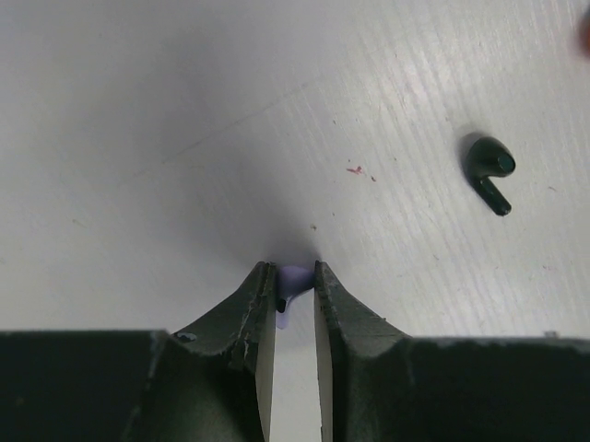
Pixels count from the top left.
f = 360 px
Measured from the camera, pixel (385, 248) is 5.7 in away.
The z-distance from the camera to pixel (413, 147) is 5.0 in.
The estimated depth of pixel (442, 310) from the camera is 6.2 in.
